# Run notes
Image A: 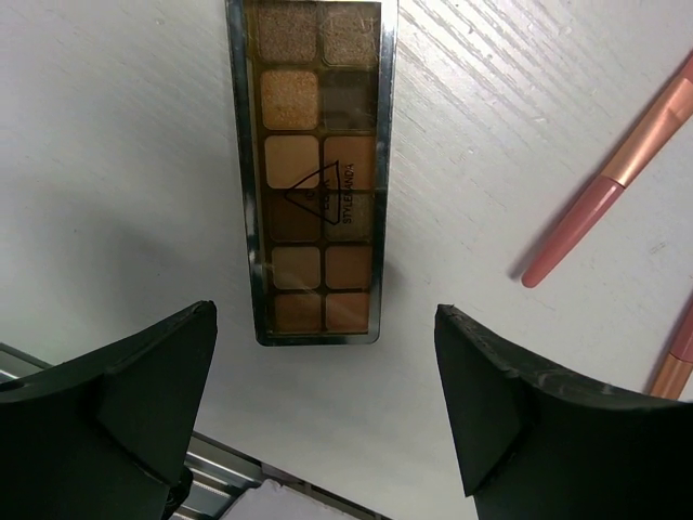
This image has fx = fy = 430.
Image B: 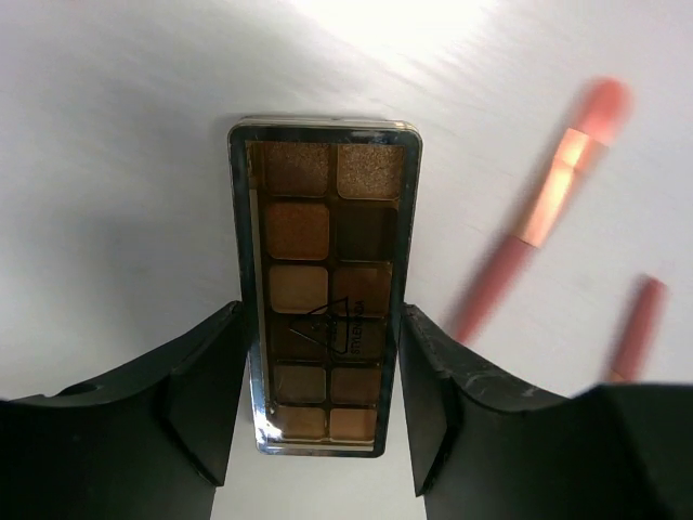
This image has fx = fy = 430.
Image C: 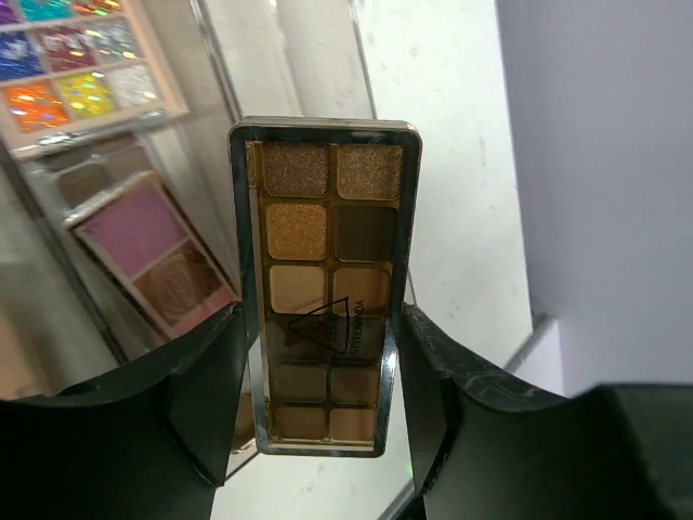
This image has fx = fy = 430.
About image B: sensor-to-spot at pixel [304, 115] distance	0.127 m
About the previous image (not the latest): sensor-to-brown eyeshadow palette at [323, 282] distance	0.139 m
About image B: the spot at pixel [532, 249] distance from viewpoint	0.163 m
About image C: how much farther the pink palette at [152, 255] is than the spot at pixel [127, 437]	0.133 m
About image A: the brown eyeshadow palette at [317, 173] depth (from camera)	0.152 m
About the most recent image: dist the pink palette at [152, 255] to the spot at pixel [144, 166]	0.045 m
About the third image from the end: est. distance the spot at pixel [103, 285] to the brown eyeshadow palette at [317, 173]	0.101 m
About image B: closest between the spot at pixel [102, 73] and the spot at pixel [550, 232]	the spot at pixel [102, 73]
